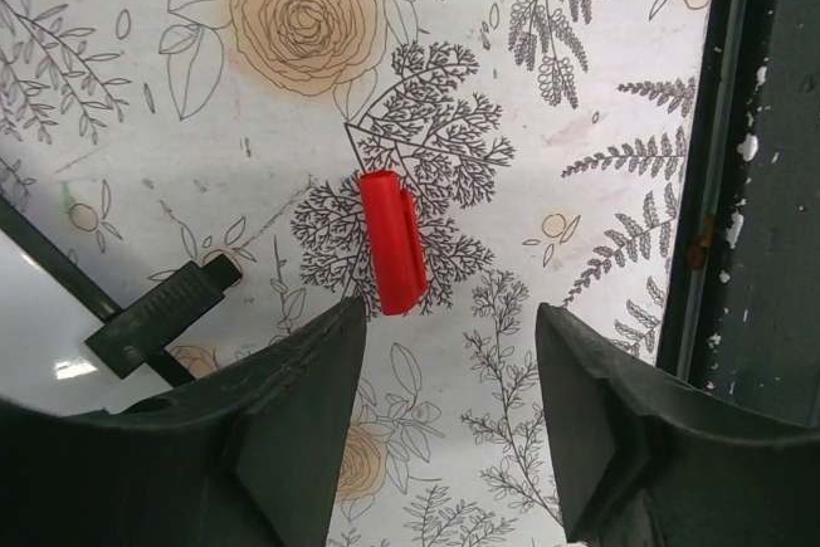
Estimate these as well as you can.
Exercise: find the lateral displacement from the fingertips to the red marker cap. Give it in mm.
left: 17 millimeters

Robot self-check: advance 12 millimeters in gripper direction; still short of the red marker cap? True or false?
true

